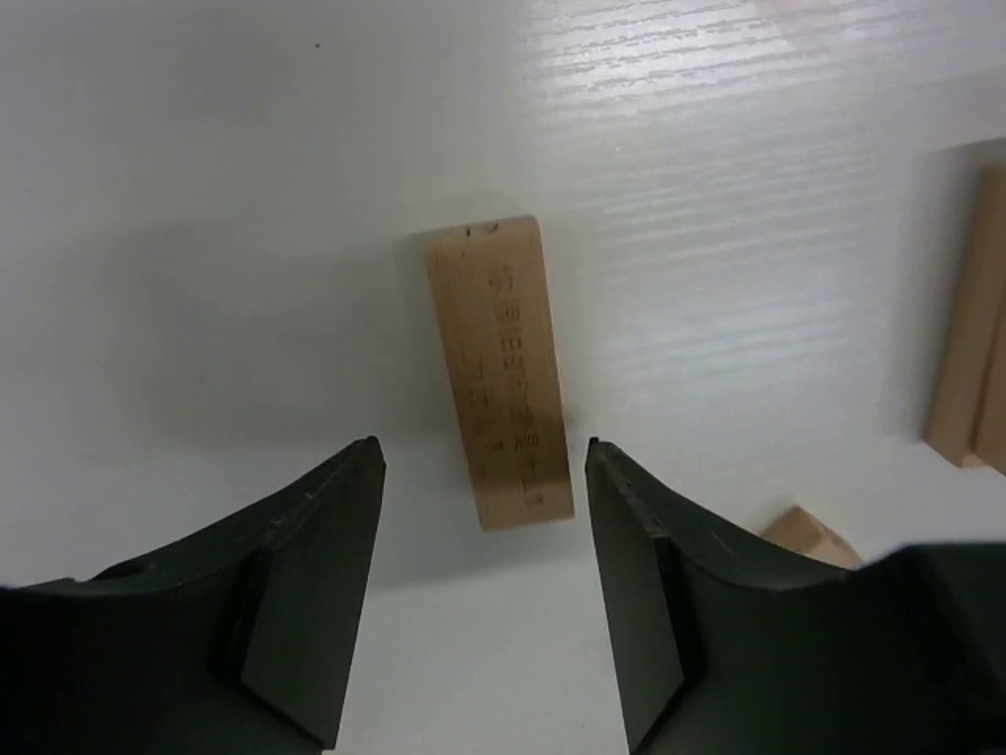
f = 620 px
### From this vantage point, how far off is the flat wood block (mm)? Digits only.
136

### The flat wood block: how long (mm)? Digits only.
76

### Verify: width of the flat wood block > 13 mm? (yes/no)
yes

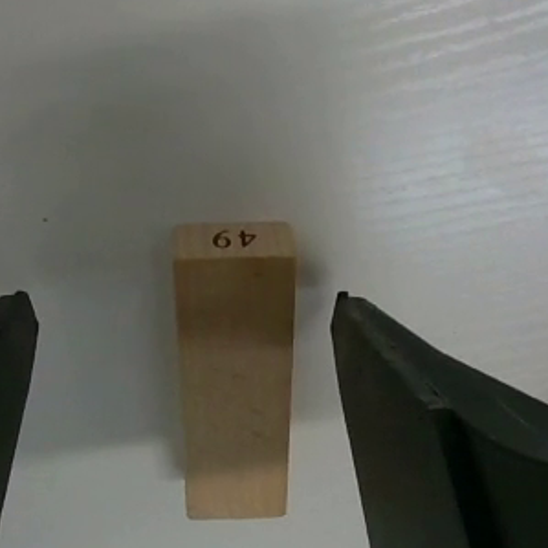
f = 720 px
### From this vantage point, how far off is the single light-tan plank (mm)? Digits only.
150

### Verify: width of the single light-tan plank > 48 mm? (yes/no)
no

